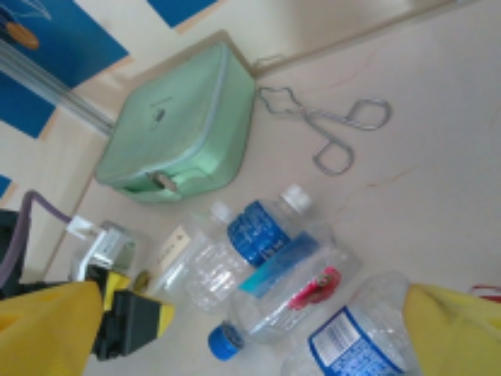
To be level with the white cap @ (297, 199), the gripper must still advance 0.21 m.
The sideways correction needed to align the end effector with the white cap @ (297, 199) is 0.05 m to the right.
